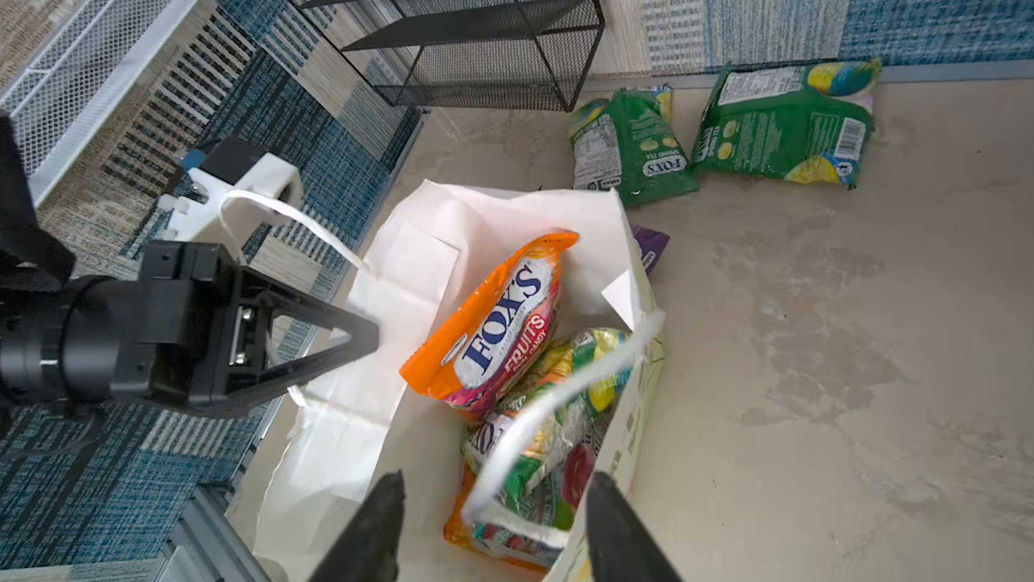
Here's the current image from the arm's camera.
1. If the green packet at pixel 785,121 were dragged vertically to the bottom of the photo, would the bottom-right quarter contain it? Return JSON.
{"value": "yes"}
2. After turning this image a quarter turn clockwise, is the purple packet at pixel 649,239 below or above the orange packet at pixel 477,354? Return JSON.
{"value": "below"}
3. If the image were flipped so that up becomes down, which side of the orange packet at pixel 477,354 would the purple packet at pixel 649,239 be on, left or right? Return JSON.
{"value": "right"}
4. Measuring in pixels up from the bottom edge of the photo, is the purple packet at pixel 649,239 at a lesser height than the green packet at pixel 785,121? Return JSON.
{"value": "yes"}
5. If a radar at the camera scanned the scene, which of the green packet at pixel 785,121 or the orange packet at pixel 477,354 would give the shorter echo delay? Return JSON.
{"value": "the orange packet"}
